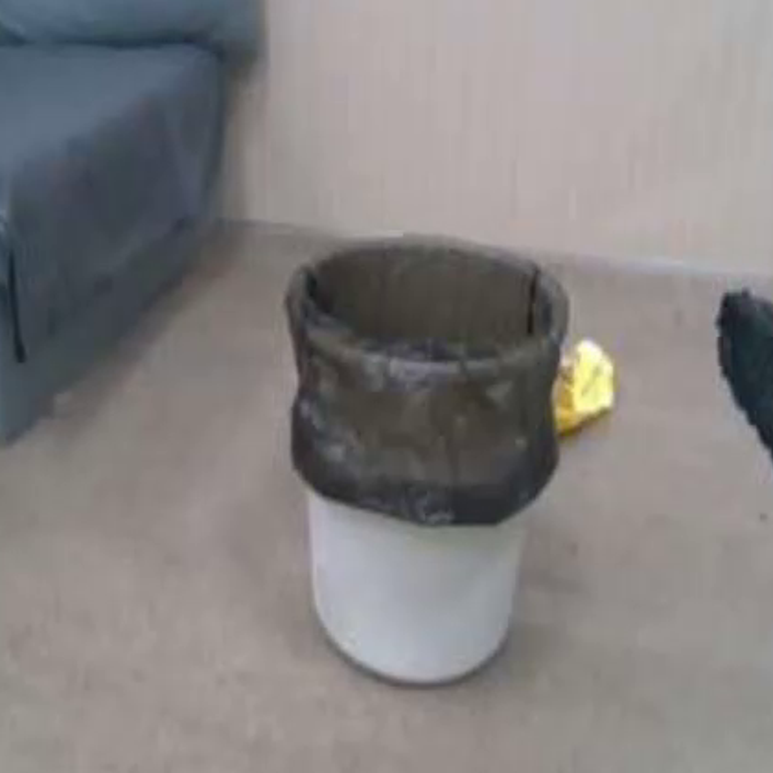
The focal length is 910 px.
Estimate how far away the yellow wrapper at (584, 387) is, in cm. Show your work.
Actual size ~ 11.5 cm
Edges: (584, 341), (584, 424)
Apparent size = 424 - 341 = 83 px
Depth = focal length * actual size / apparent size = 910 * 11.5 / 83 = 126.1 cm
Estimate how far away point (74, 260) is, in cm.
117.0
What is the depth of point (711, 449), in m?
1.161
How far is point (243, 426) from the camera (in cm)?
122.7
